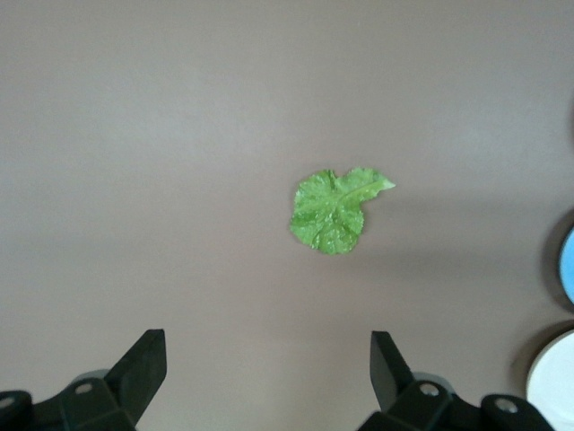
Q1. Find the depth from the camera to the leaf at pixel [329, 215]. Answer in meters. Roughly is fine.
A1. 0.55m

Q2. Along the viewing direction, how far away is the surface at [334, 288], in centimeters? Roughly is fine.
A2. 57cm

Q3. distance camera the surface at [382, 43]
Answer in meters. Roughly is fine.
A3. 0.50m

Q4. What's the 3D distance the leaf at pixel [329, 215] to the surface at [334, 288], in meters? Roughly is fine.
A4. 0.12m

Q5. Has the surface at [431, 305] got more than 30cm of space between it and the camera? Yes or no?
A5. yes

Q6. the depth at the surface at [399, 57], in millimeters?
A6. 504mm

